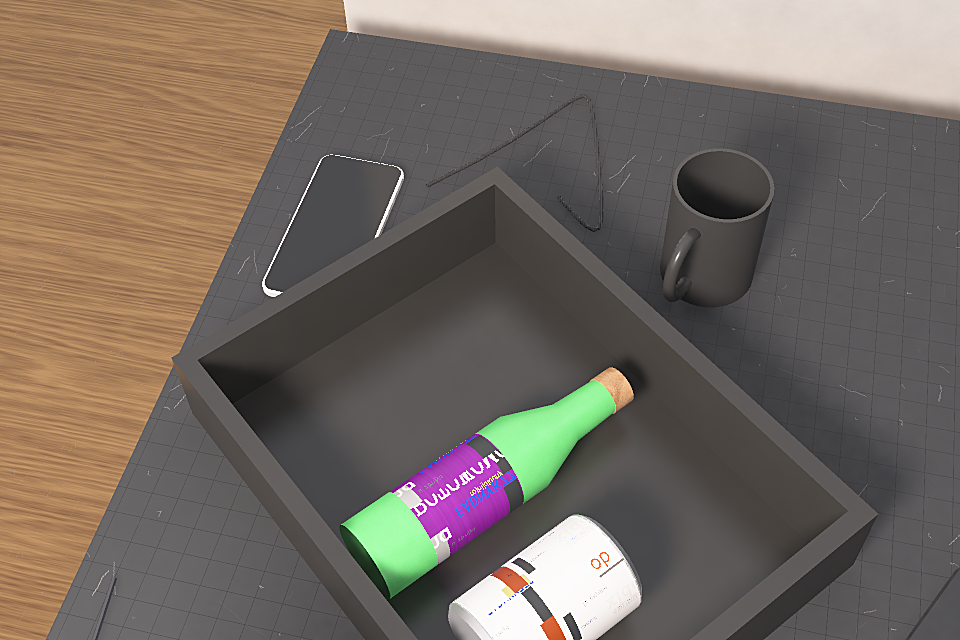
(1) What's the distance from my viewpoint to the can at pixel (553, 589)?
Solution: 78.8 cm
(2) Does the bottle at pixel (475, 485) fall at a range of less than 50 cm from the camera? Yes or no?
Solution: no
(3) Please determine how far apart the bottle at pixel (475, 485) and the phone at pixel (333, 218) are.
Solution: 31.8 cm
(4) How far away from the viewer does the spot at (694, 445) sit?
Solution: 93.3 cm
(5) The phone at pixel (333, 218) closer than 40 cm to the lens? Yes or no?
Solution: no
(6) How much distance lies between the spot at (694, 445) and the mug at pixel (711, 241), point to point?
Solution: 15.5 cm
